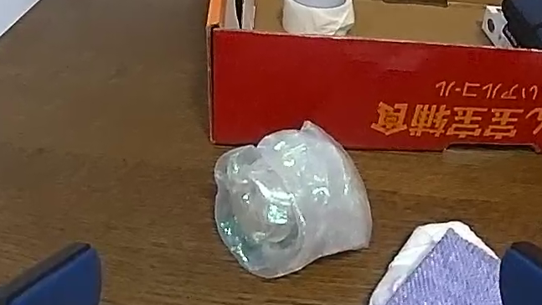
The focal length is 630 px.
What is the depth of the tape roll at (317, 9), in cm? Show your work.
Actual size: about 5.3 cm
Edges: (282, 8), (354, 11)
Apparent size = sqrt((354 - 282)^2 + (11 - 8)^2) = 72 px
Depth = focal length * actual size / apparent size = 630 * 5.3 / 72 = 46.4 cm
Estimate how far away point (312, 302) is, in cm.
25.4
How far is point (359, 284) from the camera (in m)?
0.265
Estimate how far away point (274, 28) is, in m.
0.475
